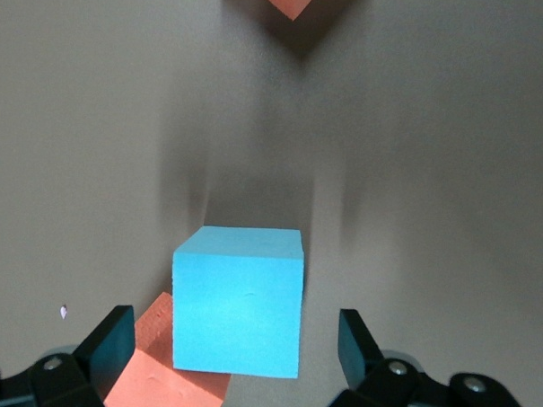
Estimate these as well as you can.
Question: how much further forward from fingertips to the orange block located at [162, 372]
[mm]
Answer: ~6 millimeters

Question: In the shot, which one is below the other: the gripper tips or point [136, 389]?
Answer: point [136, 389]

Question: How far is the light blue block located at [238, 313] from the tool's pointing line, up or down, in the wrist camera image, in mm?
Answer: up 7 millimeters

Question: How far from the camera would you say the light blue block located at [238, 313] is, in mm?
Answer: ~164 millimeters

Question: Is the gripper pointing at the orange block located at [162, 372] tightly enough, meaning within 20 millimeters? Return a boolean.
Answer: false

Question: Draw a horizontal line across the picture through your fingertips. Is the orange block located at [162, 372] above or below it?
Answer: below

